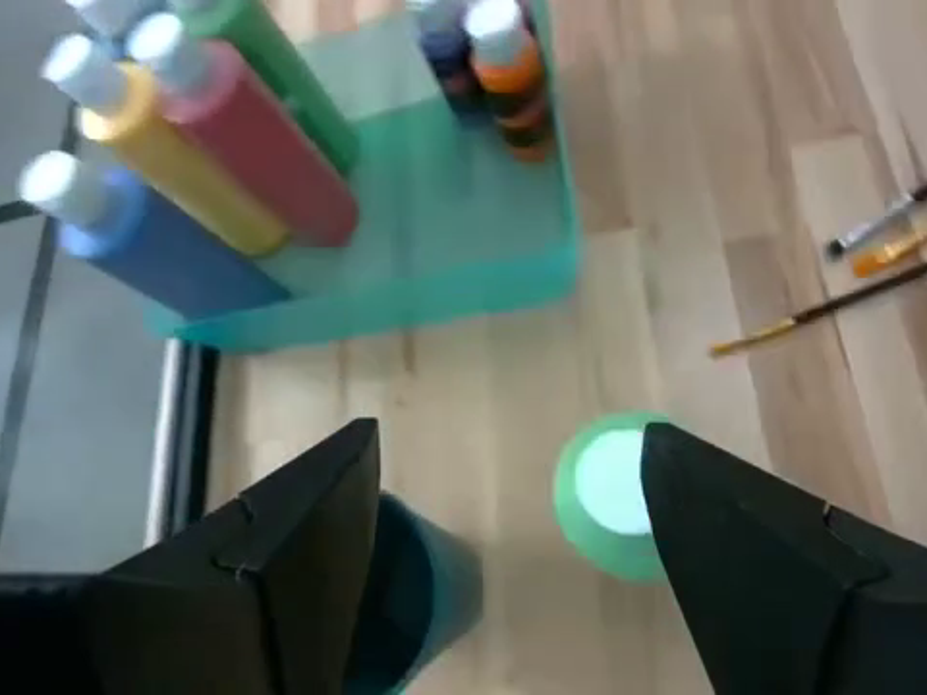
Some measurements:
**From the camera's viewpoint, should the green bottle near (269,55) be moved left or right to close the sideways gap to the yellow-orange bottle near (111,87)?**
left

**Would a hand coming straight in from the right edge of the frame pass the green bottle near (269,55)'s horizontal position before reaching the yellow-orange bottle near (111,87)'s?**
yes

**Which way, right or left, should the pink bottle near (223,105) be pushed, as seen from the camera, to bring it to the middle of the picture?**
right

